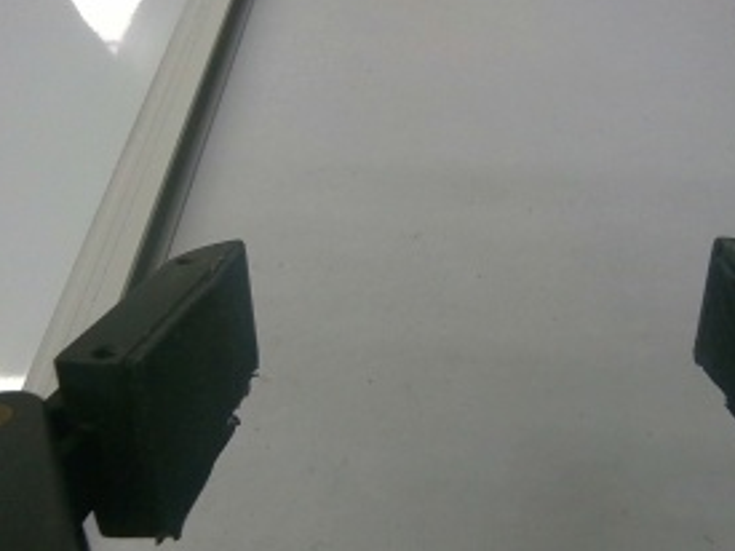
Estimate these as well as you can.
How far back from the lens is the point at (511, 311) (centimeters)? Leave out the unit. 15.0
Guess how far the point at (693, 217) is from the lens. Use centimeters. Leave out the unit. 15.7
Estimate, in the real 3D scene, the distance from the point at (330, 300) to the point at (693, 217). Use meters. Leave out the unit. 0.106
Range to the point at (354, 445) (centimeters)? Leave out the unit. 13.8
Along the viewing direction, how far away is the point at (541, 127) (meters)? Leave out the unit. 0.181
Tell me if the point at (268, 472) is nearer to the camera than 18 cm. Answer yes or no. Yes
